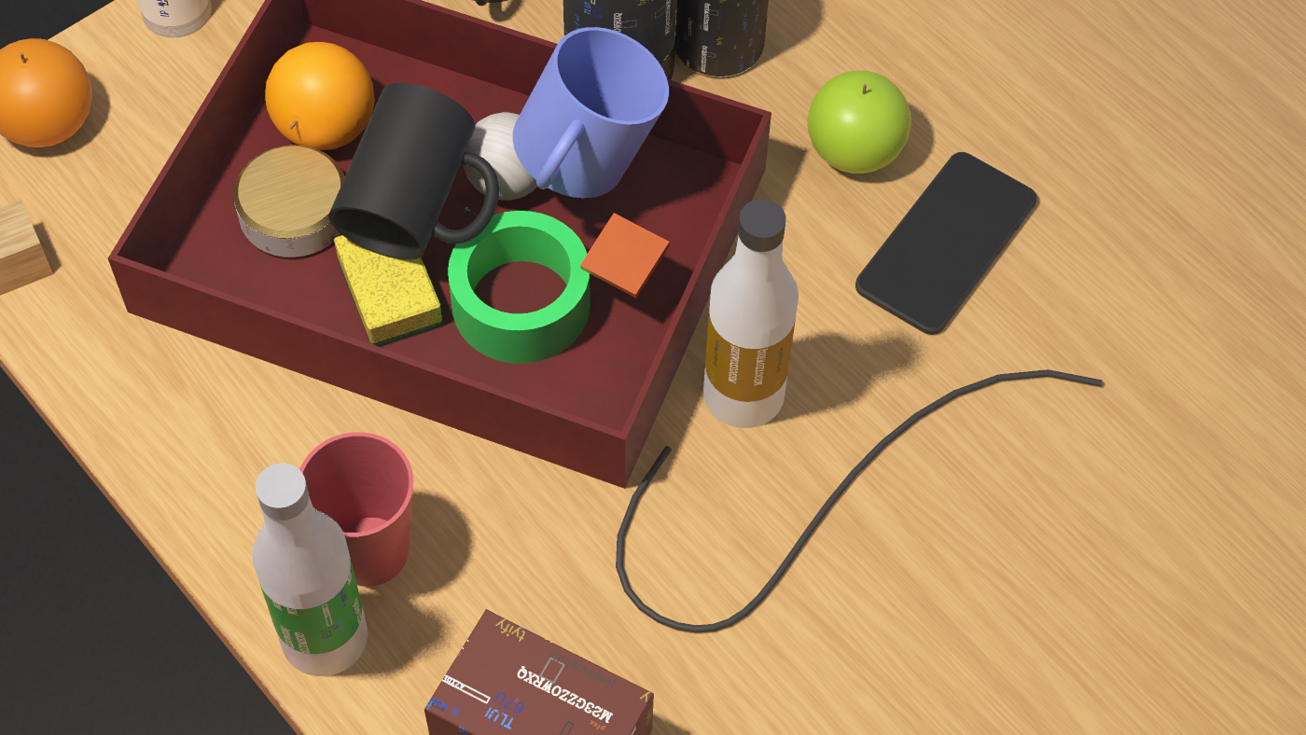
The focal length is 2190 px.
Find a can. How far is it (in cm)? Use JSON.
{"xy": [288, 201], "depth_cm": 164.6}
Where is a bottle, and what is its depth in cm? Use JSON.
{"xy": [751, 323], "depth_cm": 147.5}
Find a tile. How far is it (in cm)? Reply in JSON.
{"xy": [625, 255], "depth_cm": 159.8}
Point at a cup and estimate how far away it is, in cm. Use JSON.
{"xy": [365, 500], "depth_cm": 153.6}
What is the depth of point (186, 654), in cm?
226.0
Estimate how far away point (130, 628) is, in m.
2.273
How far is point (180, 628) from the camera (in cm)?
227.4
